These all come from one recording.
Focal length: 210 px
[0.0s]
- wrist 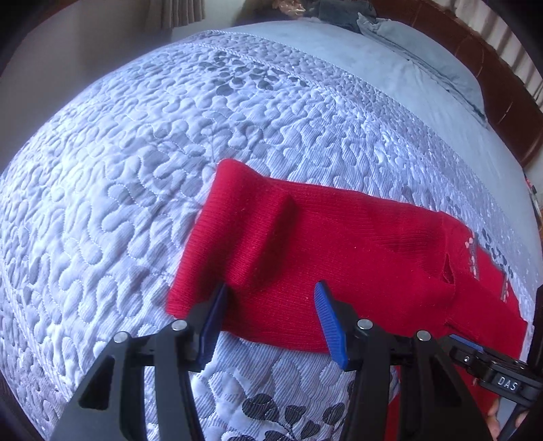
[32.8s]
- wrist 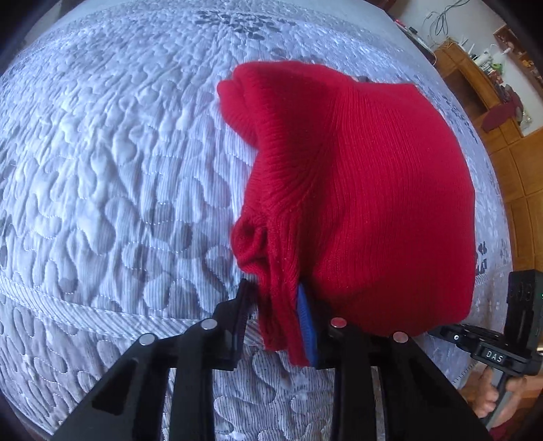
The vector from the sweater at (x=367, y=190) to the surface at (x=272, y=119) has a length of 7.1 centimetres.
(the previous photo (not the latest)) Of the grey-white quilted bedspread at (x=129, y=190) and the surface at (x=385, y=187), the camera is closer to the grey-white quilted bedspread at (x=129, y=190).
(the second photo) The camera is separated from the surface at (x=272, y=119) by 10.4 centimetres.
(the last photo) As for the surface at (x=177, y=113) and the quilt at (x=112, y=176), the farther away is the surface at (x=177, y=113).
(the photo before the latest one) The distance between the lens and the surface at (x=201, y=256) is 12.2 centimetres.
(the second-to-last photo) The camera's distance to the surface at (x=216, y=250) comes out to 12.5 centimetres.
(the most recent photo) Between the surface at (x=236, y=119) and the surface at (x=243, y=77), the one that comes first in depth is the surface at (x=243, y=77).
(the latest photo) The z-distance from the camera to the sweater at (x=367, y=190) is 11.9 centimetres.
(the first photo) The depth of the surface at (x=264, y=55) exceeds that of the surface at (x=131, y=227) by 15.9 centimetres.
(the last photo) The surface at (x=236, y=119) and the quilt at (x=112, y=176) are 10.0 centimetres apart.
